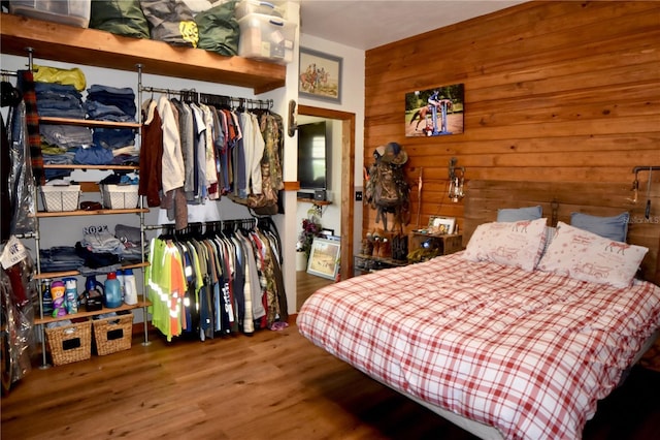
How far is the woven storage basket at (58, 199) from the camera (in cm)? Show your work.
Opposite edges: (40, 193), (80, 193)
Actual size ≈ 27.0 cm
Size in the image = 80 - 40 = 40 px
Focal length ≈ 430 px
Depth = focal length × actual size / size in the image = 430 × 27.0 / 40 = 290.2 cm
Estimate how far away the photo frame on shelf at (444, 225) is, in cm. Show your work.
Opposite edges: (428, 224), (456, 226)
Actual size ≈ 27.1 cm
Size in the image = √((456 - 428)² + (226 - 224)²) = 28 px
Depth = focal length × actual size / size in the image = 430 × 27.1 / 28 = 416.2 cm
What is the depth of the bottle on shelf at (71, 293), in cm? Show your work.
Opposite edges: (70, 277), (73, 314)
Actual size ≈ 26.1 cm
Size in the image = √((73 - 70)² + (314 - 277)²) = 37 px
Depth = focal length × actual size / size in the image = 430 × 26.1 / 37 = 303.3 cm
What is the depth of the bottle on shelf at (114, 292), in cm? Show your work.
Opposite edges: (111, 272), (114, 308)
Actual size ≈ 26.7 cm
Size in the image = √((114 - 111)² + (308 - 272)²) = 36 px
Depth = focal length × actual size / size in the image = 430 × 26.7 / 36 = 318.9 cm
